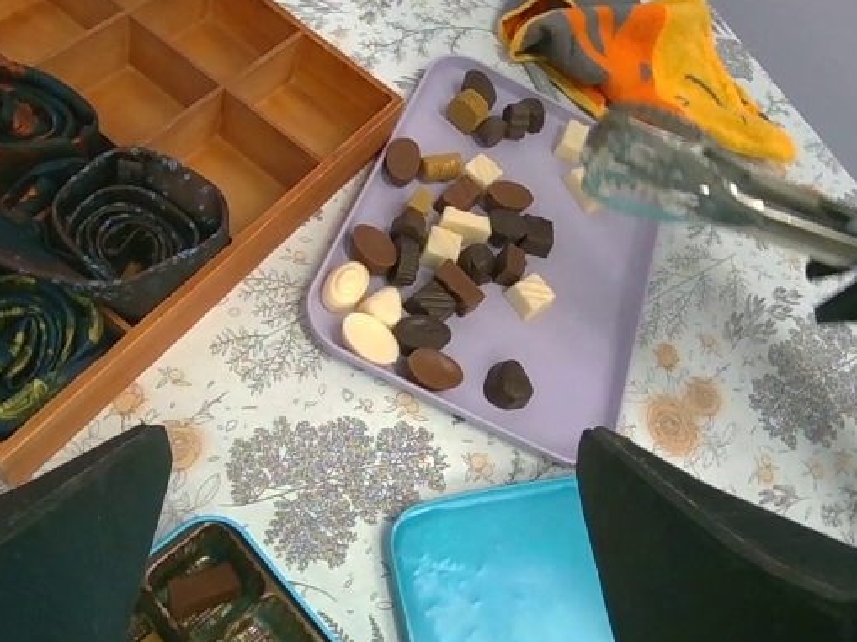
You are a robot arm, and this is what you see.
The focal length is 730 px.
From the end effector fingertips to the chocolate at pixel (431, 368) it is 0.298 m.
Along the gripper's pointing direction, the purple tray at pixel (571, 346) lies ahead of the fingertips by 0.244 m.
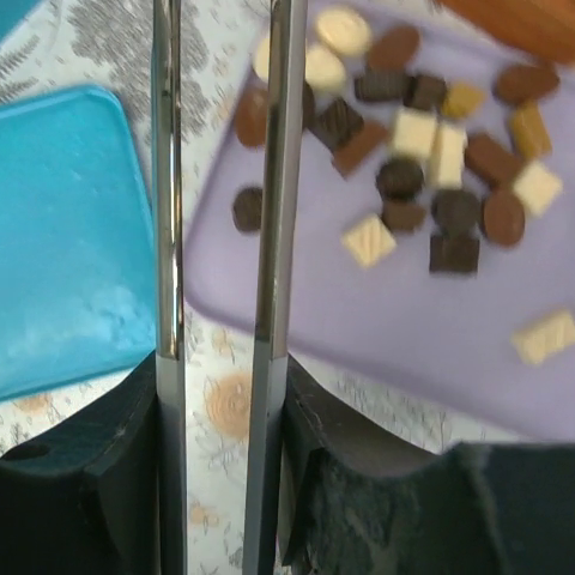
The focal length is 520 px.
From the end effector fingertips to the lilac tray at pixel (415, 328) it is 0.217 m.
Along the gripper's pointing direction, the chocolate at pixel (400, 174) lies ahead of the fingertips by 0.176 m.
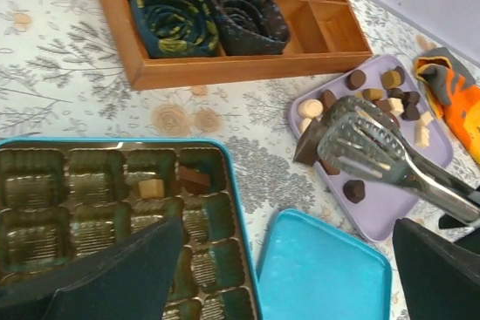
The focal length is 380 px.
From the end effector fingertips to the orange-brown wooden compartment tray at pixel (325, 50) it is 0.405 m.
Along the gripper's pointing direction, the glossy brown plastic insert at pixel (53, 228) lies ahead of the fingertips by 0.076 m.
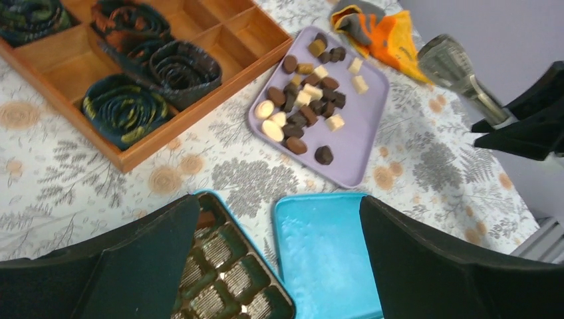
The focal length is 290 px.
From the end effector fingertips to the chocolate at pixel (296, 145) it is 0.300 m.
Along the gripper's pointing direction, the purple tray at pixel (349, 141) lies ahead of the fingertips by 0.279 m.
